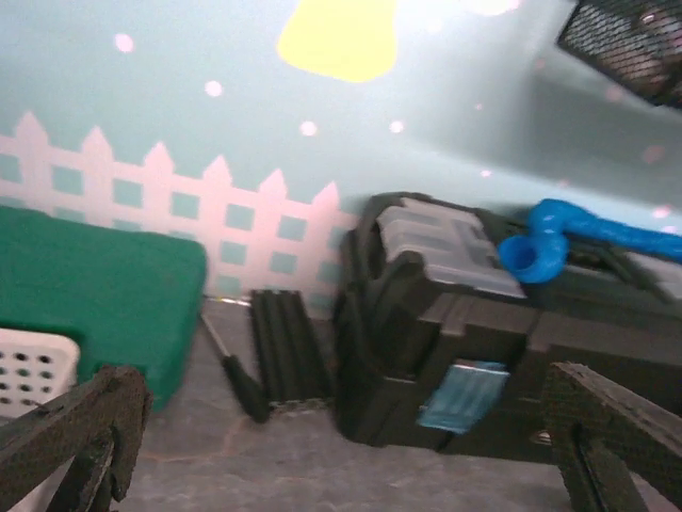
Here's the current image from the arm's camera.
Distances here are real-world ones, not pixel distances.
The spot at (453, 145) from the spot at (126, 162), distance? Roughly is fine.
~0.34 m
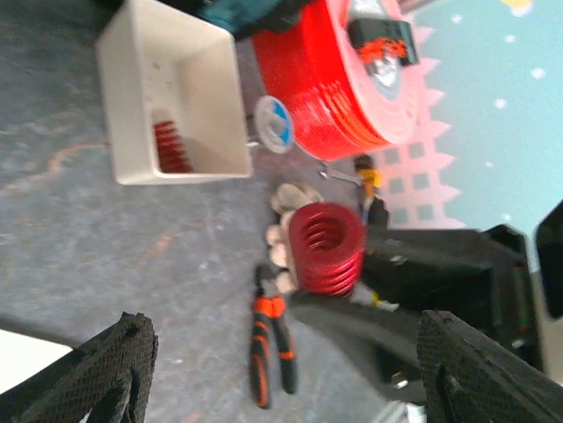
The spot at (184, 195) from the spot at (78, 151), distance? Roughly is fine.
~0.11 m
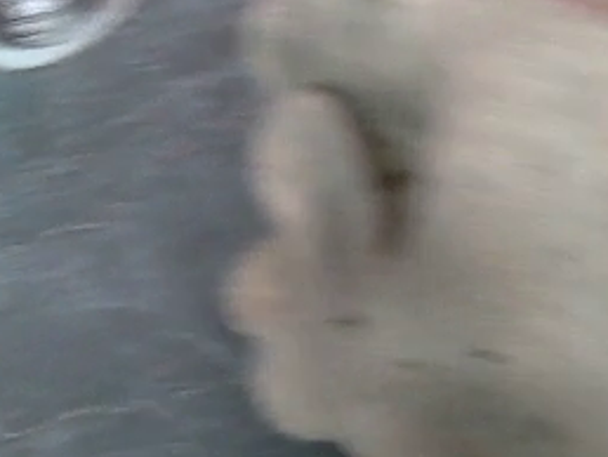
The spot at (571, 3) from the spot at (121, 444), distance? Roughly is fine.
~0.13 m
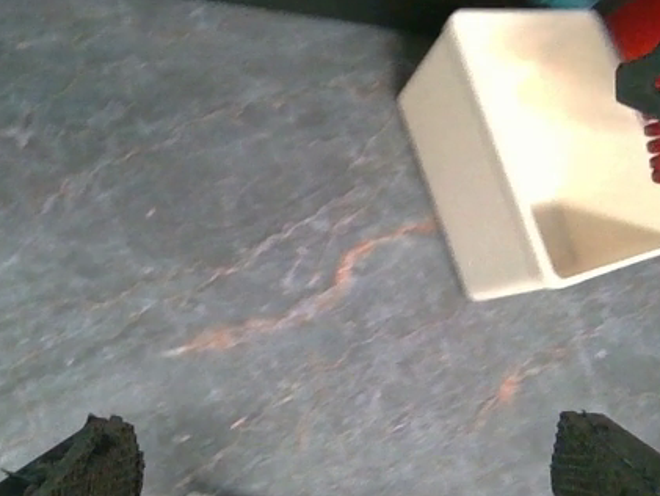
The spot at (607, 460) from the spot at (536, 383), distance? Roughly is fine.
~0.29 m
